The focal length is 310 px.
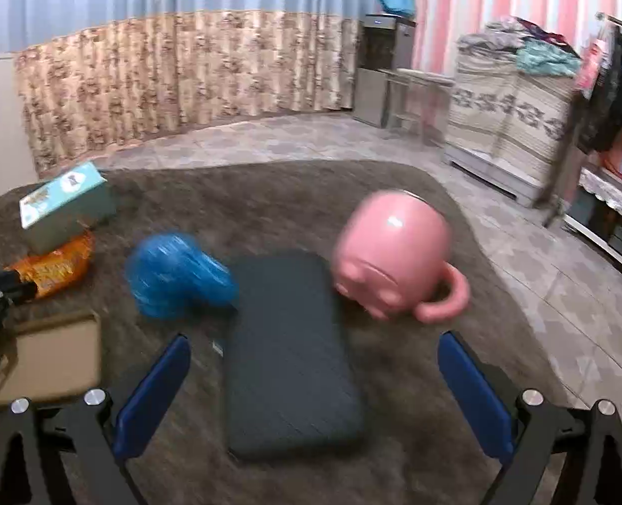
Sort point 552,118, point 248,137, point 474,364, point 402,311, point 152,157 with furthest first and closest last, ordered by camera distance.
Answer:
1. point 248,137
2. point 152,157
3. point 552,118
4. point 402,311
5. point 474,364

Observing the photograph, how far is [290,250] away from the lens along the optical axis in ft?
0.889

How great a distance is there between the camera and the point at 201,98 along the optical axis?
2043 millimetres

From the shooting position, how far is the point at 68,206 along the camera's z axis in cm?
24.3

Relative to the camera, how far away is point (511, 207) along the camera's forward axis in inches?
59.53

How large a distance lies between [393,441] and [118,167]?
2.047 metres

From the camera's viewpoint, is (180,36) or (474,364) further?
(180,36)

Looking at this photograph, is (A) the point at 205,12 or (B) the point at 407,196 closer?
(B) the point at 407,196

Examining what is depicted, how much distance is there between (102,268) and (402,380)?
0.267 metres

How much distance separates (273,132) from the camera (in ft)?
7.109

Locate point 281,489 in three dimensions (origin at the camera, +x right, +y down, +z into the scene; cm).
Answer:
(-1.6, 12.5, 12.5)

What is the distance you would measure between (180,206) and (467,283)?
295 millimetres

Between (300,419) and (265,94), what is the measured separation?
2620mm

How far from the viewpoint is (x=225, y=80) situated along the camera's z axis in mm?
2062

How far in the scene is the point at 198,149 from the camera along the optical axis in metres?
1.851

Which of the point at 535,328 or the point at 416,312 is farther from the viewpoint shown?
the point at 535,328

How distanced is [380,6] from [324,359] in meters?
2.959

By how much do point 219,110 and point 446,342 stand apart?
2.520 m

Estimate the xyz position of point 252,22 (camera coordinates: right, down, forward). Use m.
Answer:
(-0.458, -1.760, 1.849)

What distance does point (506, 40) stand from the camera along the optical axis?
117.7 centimetres

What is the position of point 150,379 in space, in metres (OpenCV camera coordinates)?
(-0.047, 0.037, 0.076)

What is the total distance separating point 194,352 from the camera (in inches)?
7.44

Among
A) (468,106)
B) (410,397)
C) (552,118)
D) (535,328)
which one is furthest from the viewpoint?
(468,106)
